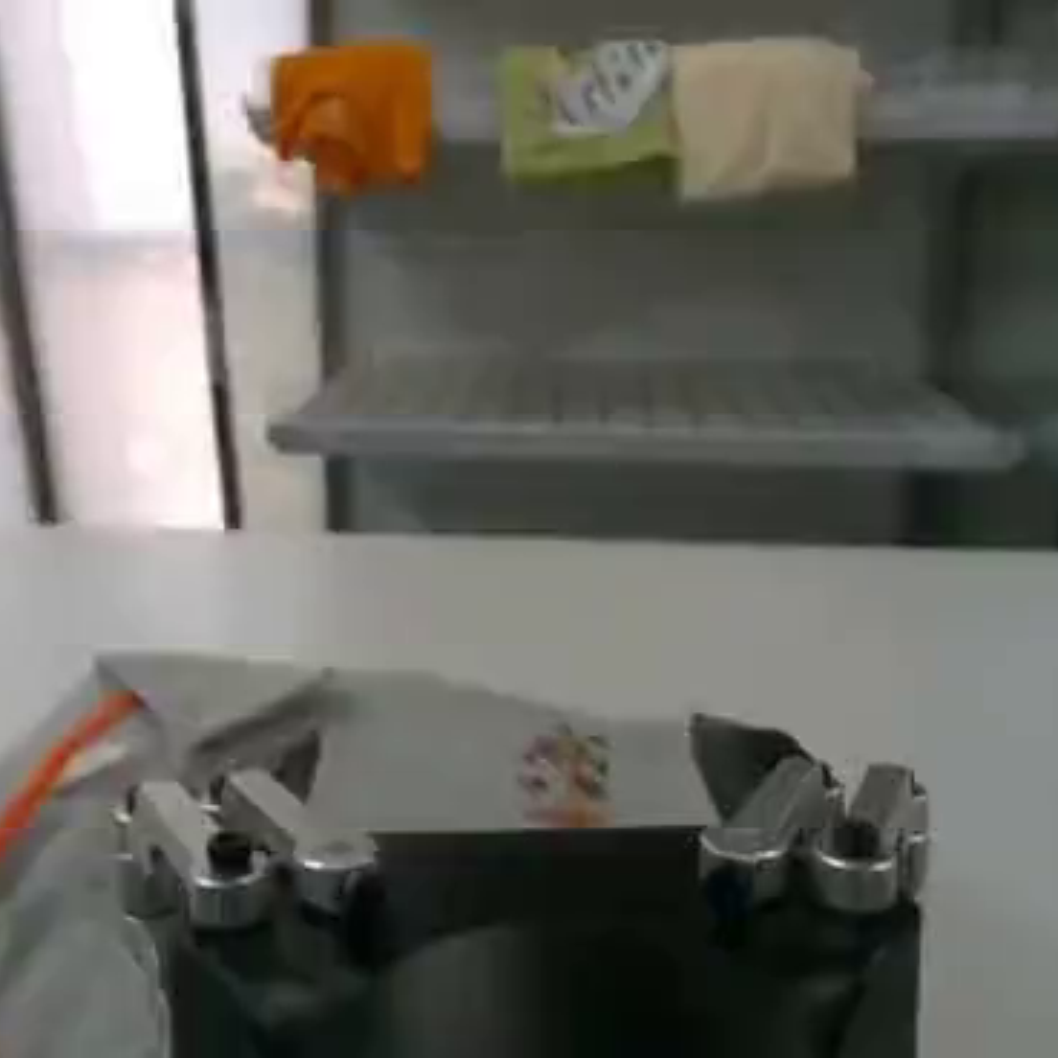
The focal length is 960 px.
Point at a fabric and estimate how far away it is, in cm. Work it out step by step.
Position in the image: (769, 93)
Endpoints: (676, 123), (856, 112)
Span in the image = √((856 − 676)² + (123 − 112)²) = 180 px
Actual span ≈ 19.2 cm
Depth = focal length × actual span ÷ span in the image = 960 × 19.2 ÷ 180 = 102.4 cm
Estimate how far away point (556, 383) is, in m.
1.361
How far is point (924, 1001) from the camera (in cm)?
28.1
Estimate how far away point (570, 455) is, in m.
1.151
